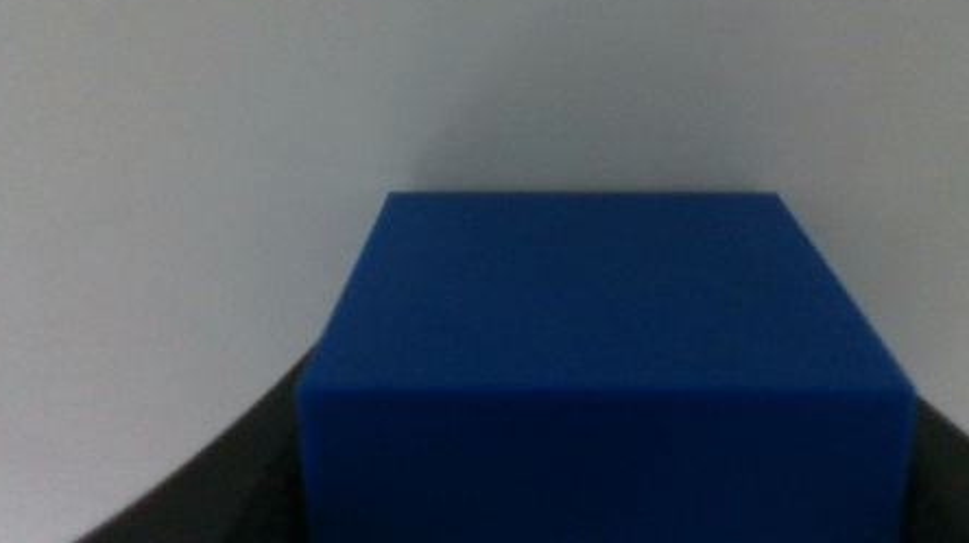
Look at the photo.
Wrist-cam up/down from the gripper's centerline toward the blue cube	up
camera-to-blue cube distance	3.5 inches
